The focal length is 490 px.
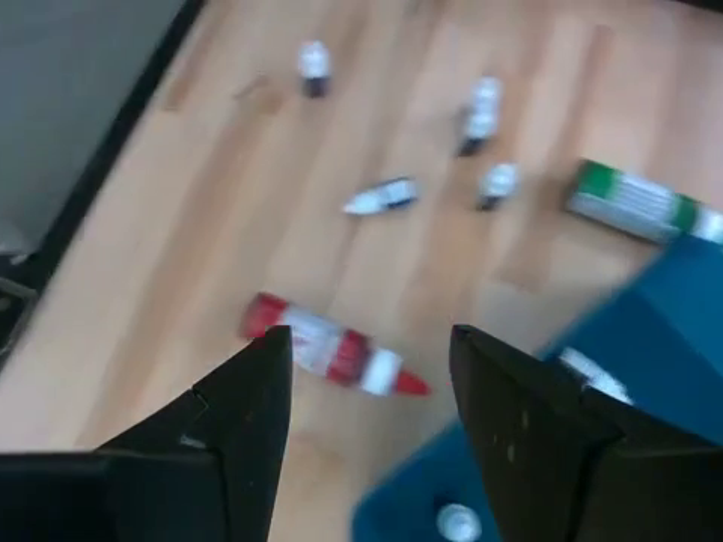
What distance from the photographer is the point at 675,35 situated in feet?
1.31

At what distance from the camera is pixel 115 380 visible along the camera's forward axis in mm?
308

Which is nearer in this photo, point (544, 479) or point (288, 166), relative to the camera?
point (544, 479)

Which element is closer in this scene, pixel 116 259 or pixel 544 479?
pixel 544 479

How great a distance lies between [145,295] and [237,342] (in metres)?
0.07

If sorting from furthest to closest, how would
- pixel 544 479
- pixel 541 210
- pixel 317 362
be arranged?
pixel 541 210 → pixel 317 362 → pixel 544 479

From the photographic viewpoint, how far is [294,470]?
299mm

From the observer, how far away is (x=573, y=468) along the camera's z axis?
0.07m

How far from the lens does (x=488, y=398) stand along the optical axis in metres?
0.09

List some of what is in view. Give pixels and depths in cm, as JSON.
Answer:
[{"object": "green bottle", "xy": [646, 204], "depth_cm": 32.4}, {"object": "red food coloring bottle", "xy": [333, 354], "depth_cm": 28.8}]

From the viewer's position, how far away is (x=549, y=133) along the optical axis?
372mm

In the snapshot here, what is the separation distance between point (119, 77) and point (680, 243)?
0.40 m

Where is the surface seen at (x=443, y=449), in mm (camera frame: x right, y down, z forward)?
(50, 110, 305)

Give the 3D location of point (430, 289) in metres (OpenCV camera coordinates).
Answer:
(0.046, 0.013, 0.334)

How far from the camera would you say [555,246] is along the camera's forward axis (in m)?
0.35

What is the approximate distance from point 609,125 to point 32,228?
0.43m

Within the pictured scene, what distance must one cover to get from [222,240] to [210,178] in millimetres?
49

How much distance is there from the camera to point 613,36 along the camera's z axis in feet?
1.30
